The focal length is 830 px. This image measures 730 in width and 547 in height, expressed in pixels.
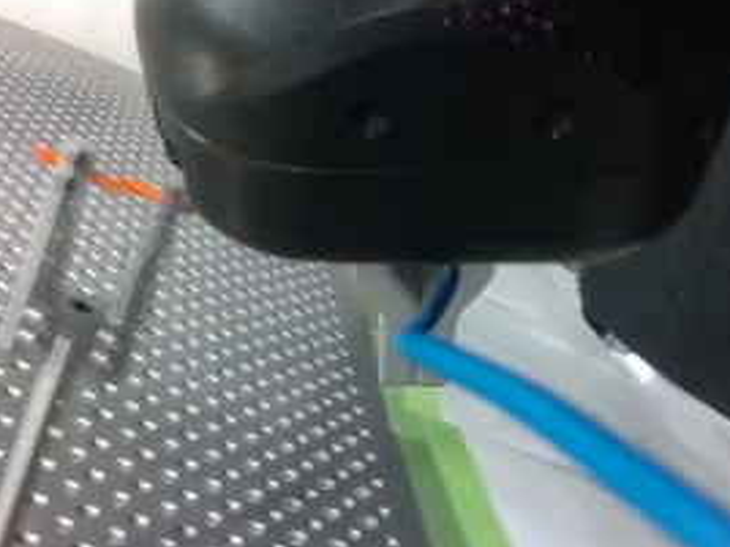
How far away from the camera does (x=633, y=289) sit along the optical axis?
867mm

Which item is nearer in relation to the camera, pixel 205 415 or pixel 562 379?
pixel 205 415

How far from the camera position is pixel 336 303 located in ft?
1.904

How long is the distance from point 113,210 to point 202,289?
0.092 meters

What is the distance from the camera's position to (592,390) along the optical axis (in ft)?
2.341

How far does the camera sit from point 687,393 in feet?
2.658

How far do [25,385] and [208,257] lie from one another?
0.201m

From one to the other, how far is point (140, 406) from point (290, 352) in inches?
4.86

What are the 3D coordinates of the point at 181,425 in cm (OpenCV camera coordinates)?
(-8.8, 7.3, 39.1)

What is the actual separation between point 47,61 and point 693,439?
2.147 feet

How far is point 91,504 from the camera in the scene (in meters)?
0.325

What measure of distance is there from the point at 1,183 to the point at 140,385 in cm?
19.3

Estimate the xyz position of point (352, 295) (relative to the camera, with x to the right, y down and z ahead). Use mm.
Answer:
(-9, 16, 605)

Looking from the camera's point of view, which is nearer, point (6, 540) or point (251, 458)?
point (6, 540)

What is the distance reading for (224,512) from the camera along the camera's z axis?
354 millimetres

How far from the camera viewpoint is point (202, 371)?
437mm

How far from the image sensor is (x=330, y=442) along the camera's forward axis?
17.09 inches

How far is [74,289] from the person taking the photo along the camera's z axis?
0.450 m

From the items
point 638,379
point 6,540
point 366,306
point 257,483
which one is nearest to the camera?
point 6,540

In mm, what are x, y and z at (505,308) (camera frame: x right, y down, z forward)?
(129, 33, 759)

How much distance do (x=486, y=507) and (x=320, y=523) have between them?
11.3 centimetres

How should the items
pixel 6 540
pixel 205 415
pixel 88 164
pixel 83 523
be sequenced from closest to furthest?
pixel 88 164
pixel 6 540
pixel 83 523
pixel 205 415
